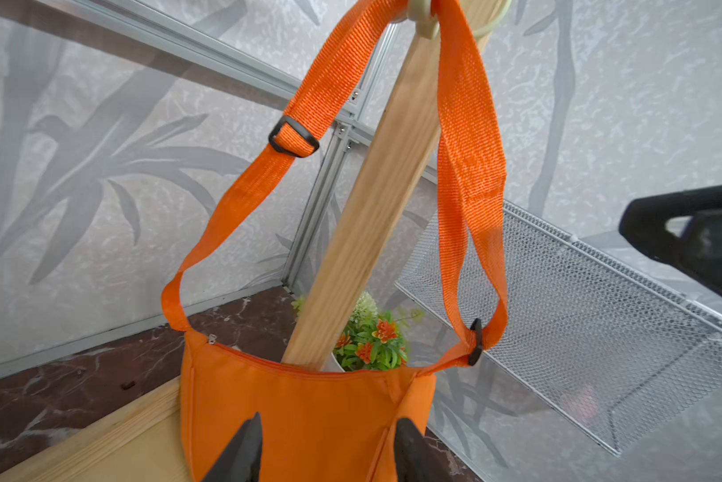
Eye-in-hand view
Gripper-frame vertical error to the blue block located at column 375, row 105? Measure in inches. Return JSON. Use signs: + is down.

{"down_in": null}

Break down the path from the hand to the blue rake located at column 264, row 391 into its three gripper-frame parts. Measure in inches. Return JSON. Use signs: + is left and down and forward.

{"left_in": null, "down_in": null, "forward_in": null}

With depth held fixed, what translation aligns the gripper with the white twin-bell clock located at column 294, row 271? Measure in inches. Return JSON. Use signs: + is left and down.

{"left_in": null, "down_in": null}

